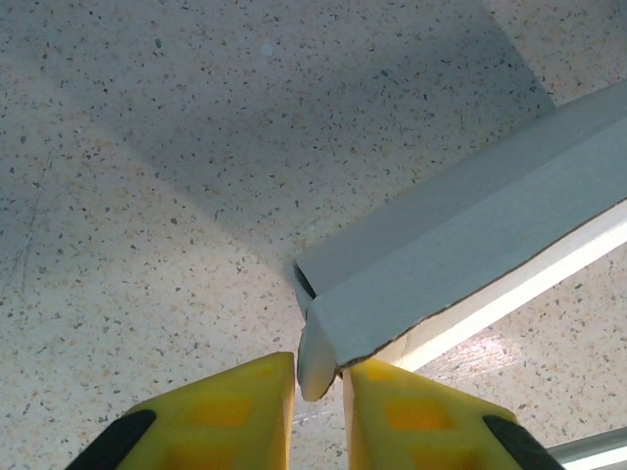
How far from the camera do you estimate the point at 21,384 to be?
217mm

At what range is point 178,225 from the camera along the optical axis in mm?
224

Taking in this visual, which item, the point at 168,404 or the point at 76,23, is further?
the point at 76,23

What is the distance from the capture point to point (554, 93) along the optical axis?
24.4 cm

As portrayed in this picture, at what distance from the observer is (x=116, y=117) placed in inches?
8.71

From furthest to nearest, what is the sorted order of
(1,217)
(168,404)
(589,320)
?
(589,320) > (1,217) > (168,404)

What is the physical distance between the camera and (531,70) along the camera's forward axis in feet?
0.80

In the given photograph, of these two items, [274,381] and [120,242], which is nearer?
[274,381]

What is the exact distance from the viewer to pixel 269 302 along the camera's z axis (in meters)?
0.23

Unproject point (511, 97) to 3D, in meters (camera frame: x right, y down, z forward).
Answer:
(0.127, -0.088, 0.241)

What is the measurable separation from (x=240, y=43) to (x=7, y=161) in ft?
0.49

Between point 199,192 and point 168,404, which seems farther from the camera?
point 199,192

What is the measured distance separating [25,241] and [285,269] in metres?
0.15

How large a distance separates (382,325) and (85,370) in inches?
8.34

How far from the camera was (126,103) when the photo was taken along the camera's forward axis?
0.728 ft

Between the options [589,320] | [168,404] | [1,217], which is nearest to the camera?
[168,404]

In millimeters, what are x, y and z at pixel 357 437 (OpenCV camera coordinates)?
(8, 37, 68)

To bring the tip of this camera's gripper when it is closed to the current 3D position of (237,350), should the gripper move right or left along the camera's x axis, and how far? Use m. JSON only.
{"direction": "left", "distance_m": 0.046}

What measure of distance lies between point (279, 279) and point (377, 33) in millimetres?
163

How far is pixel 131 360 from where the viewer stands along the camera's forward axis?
222 mm

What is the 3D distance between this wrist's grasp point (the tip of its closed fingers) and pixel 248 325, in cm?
14.2

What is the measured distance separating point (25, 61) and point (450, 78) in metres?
0.25

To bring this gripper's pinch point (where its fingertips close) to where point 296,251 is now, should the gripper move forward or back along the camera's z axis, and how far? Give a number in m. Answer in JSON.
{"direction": "forward", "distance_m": 0.137}

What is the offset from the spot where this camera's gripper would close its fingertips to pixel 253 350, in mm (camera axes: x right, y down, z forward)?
(-37, 35, 134)

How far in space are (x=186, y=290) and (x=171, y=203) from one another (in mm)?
52

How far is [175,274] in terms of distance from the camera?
224 millimetres

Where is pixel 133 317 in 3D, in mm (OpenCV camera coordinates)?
(-105, 49, 222)
